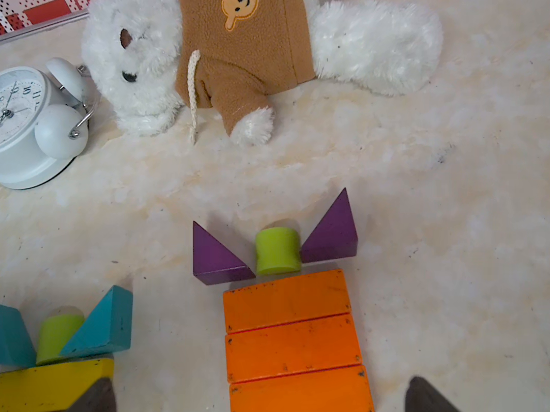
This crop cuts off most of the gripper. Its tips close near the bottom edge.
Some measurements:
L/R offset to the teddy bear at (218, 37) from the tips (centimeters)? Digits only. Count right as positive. -3.2
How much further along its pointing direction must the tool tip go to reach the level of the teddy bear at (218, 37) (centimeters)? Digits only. 25.8
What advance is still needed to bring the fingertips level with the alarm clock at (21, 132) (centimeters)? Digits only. 24.9
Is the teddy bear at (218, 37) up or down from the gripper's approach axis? up
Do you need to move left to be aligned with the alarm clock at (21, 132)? Yep
